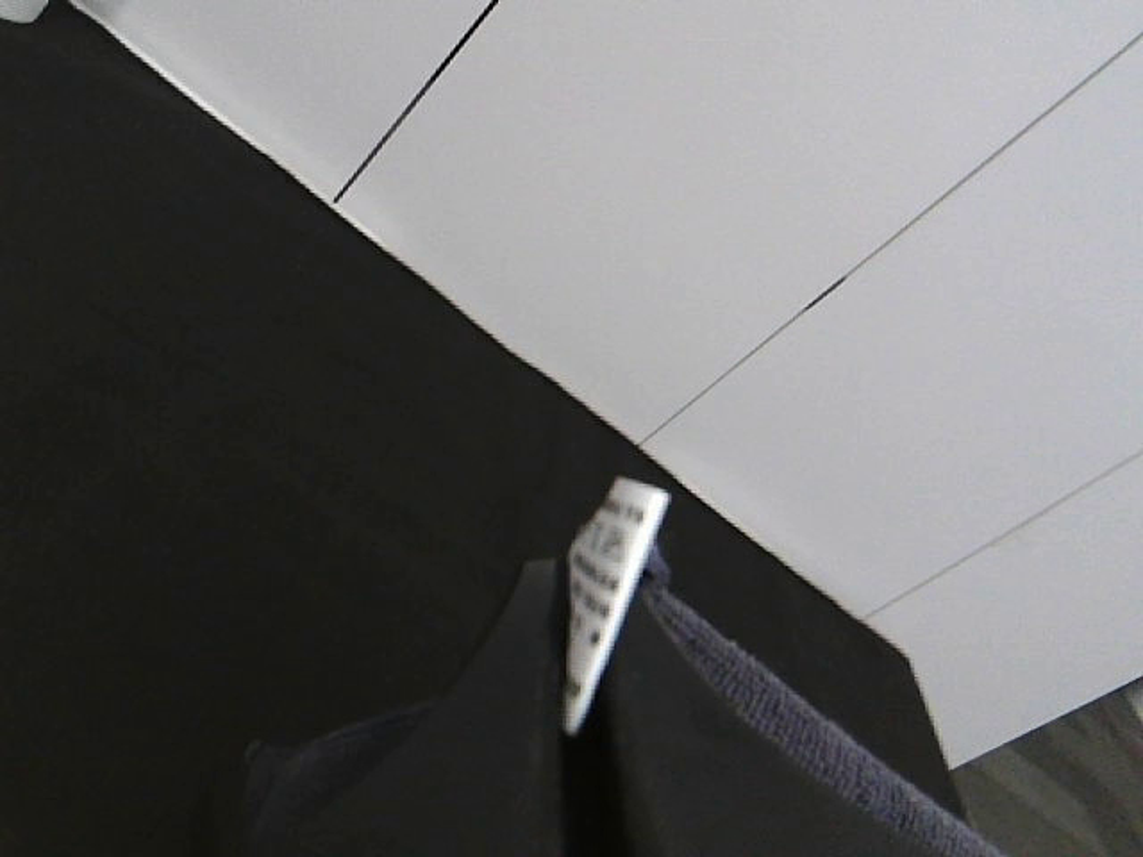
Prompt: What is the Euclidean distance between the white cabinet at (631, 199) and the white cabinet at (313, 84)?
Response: 11.6 in

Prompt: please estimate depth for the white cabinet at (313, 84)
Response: 30.2 in

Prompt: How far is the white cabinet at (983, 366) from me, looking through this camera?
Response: 34.6 in

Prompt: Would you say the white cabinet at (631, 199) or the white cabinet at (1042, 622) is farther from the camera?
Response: the white cabinet at (1042, 622)

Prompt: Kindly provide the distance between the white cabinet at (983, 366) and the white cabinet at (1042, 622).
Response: 15.2 in

